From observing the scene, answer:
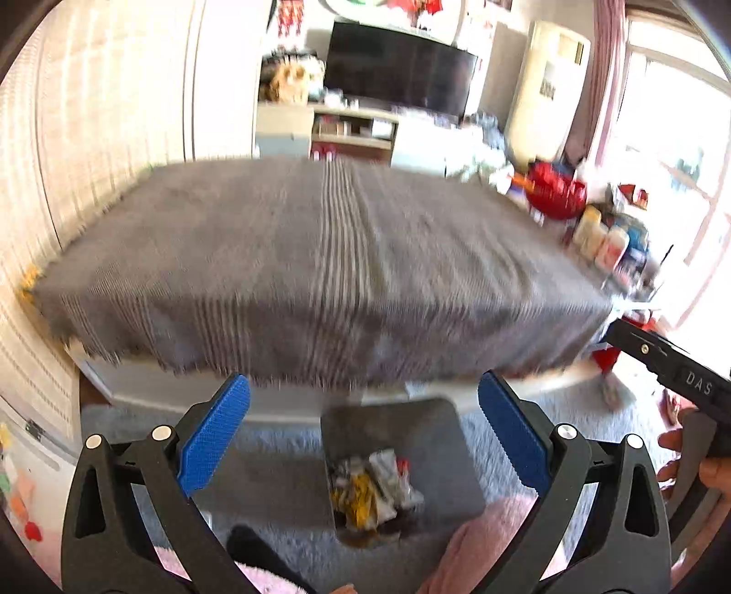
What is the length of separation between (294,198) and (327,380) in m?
0.294

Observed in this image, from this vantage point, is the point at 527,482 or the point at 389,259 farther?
the point at 389,259

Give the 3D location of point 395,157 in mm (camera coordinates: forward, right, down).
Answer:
(1584, 181, -842)

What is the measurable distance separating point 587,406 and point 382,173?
0.934 meters

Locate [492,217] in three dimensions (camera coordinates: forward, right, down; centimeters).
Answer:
(53.6, 26.6, -16.1)

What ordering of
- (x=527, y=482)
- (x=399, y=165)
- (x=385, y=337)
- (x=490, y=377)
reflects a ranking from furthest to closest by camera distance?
(x=399, y=165), (x=385, y=337), (x=490, y=377), (x=527, y=482)

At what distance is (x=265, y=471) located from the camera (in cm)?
43.9

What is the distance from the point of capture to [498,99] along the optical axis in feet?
5.637

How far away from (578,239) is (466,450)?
0.598 meters

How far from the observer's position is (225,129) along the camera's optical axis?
800mm

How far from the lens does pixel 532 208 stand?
681mm

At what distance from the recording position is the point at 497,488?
1.522 feet

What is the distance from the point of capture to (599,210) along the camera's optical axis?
1.929 feet

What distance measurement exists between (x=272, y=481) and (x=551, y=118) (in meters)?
2.434

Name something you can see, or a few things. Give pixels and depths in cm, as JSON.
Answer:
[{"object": "bin", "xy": [439, 425], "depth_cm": 34.6}, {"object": "grey rug", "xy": [274, 462], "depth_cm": 45.8}, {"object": "cloth-covered table", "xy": [320, 265], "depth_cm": 31.1}, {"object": "yellow wrapper", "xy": [359, 496], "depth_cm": 36.5}]

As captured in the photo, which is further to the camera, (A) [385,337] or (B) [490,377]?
(A) [385,337]

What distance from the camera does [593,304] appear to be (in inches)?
14.38

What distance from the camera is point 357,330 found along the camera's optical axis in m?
0.299
